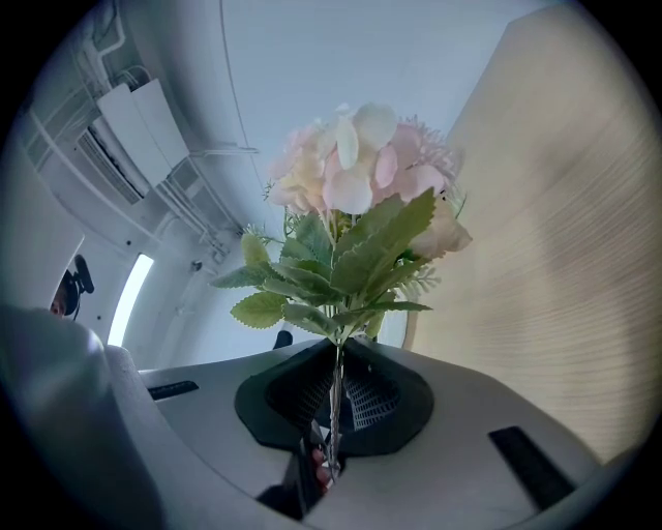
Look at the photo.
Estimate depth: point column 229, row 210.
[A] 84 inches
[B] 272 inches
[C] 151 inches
[A] 84 inches
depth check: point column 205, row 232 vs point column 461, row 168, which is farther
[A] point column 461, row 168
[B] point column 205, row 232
[B] point column 205, row 232
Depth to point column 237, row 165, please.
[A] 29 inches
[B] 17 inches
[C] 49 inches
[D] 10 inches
[C] 49 inches
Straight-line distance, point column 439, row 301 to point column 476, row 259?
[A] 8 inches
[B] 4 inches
[B] 4 inches
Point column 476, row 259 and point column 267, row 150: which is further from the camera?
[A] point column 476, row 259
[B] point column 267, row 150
[B] point column 267, row 150
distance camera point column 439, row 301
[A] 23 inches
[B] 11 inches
[B] 11 inches
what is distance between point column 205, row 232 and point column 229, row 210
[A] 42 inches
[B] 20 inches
[B] 20 inches
